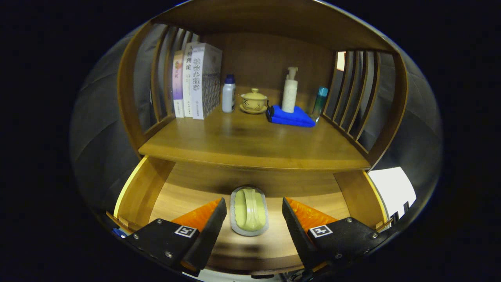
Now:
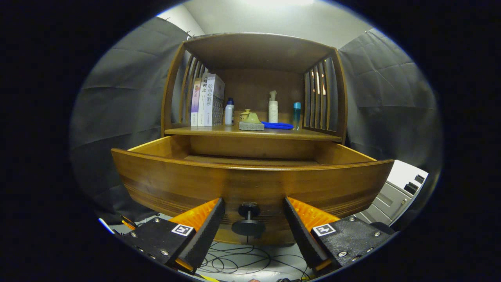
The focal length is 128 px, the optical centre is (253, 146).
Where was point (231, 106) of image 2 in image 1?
[230, 87]
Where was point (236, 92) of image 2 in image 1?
[238, 62]
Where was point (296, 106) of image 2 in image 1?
[322, 93]
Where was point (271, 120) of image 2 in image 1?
[285, 107]
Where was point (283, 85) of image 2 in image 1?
[306, 58]
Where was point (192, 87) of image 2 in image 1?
[171, 65]
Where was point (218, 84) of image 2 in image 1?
[212, 54]
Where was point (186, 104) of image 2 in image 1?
[164, 89]
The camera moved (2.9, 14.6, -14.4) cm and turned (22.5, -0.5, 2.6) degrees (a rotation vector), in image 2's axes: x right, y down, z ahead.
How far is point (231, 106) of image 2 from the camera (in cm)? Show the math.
In image 1: (230, 87)
Lens distortion: too large to triangulate
Depth by eye ≈ 51.8 cm
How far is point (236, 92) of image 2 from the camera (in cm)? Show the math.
In image 1: (238, 62)
Lens distortion: too large to triangulate
Depth by eye ≈ 61.3 cm
